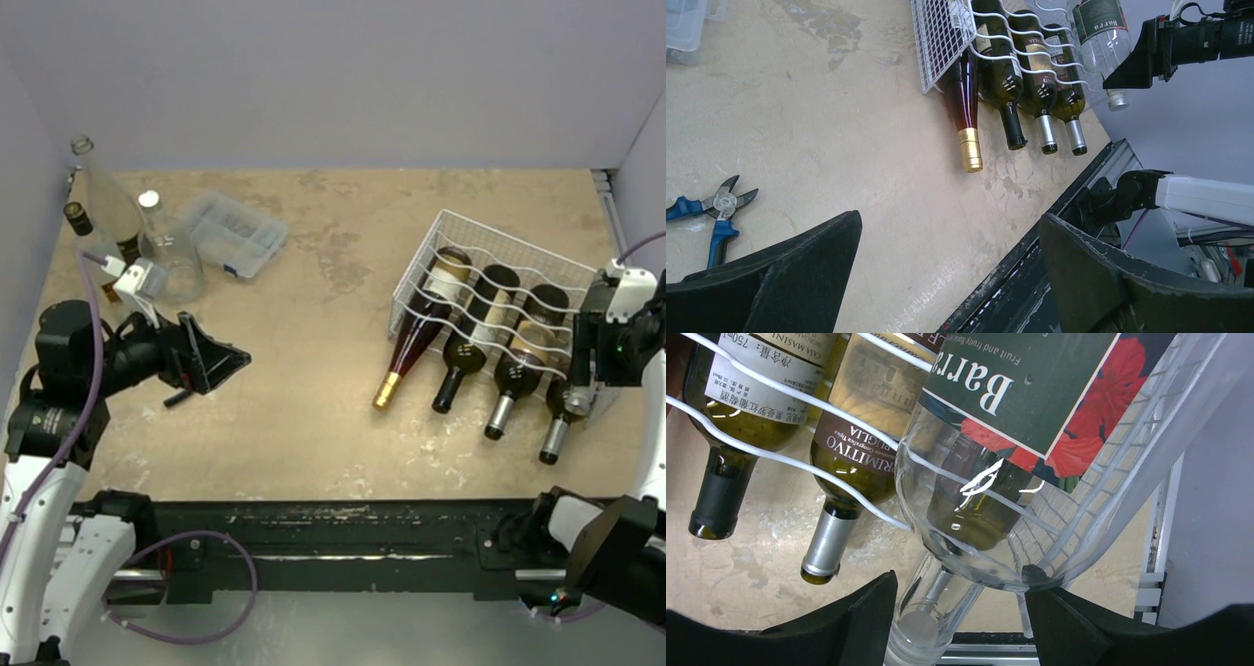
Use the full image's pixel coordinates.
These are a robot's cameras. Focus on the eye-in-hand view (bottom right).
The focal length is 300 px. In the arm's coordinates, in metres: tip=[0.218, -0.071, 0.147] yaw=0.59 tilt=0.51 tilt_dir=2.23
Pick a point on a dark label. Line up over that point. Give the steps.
Dark label: pixel (1044, 388)
Going straight down, the gripper lands at: (960, 577)
Error right in the picture ≈ 0.022 m
Error up in the picture ≈ 0.078 m
Picture right, in the arm's axes = (cos(yaw), sin(yaw)) = (cos(0.59), sin(0.59)) = (0.831, 0.556)
Picture up, in the arm's axes = (-sin(yaw), cos(yaw)) = (-0.556, 0.831)
Move = error right · picture right + error up · picture up = 0.022 · (0.831, 0.556) + 0.078 · (-0.556, 0.831) = (-0.025, 0.077) m
New position = tip + move = (0.218, -0.071) + (-0.025, 0.077) = (0.193, 0.006) m
Length of the move = √((-0.025)² + 0.077²) = 0.081 m
Lined up before the move (within 0.02 m)? 0.081 ≥ 0.02, so no
